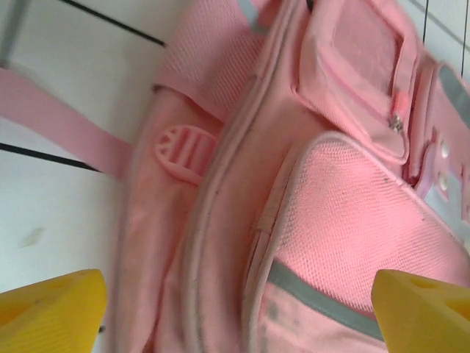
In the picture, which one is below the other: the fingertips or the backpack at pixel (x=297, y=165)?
The fingertips

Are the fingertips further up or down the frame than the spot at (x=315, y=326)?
Up

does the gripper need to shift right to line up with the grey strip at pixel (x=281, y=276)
Yes

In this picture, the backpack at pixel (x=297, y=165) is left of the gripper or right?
Right

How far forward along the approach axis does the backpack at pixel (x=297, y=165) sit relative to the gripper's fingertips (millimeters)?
67 mm

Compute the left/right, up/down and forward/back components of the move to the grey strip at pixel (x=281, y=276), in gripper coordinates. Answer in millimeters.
Right 21 mm / down 28 mm / forward 32 mm

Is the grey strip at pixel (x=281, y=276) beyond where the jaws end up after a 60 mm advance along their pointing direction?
No

